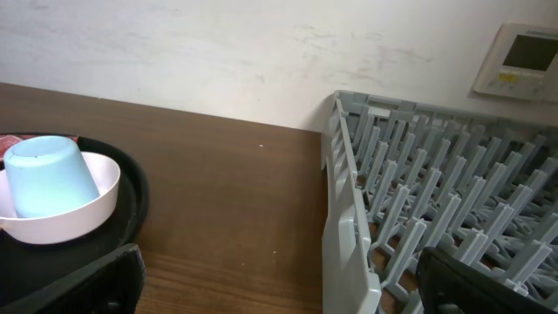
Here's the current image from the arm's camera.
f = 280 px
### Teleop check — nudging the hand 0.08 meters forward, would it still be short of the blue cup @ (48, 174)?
Yep

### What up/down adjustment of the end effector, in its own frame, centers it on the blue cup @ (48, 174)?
Down: 4.9 centimeters

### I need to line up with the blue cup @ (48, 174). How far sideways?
Left: 20.7 centimeters

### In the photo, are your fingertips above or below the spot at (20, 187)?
Below

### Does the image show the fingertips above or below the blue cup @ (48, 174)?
Below

